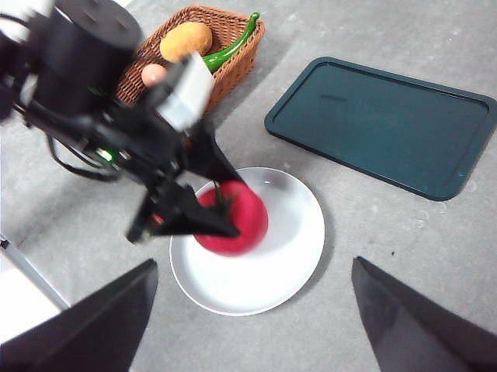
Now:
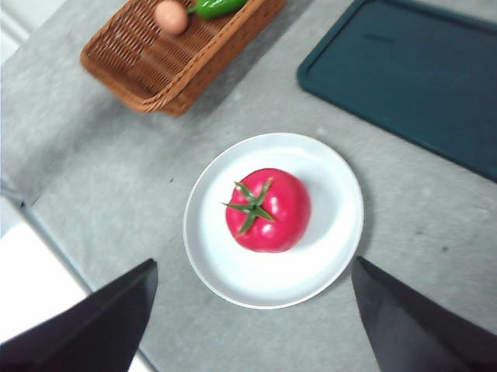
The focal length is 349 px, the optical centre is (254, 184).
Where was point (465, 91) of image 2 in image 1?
[398, 130]
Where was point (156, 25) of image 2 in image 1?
[142, 85]
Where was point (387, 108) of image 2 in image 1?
[338, 145]
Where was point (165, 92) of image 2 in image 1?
hidden
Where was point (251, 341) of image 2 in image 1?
[233, 349]
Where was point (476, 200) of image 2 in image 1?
[414, 213]
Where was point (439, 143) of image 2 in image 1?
[381, 170]
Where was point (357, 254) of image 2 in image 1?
[323, 264]
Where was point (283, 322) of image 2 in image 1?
[262, 329]
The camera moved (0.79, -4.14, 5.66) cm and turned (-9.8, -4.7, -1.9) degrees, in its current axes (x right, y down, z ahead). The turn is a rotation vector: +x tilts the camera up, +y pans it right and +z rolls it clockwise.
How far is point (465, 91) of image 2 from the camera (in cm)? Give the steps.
Same point in image 1: (398, 130)
Lens distortion: small
Without the rotation = (398, 130) rotated by (9.8, 4.7, 1.9) degrees = (443, 69)
Shift in x = 443 - 465 = -22 px
Pixels from centre = 443 - 254 = 189 px
Depth = (focal length · move right - pixels from centre · move ahead) / shift = (349 · 0.79 - 189 · 5.66) / (-22) = (275.71 - 1069.74) / (-22) = -794.03 / (-22) = 36.1 cm
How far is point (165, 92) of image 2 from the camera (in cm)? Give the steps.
Same point in image 1: hidden, so can't triangulate
Estimated depth ≈ 40.6 cm
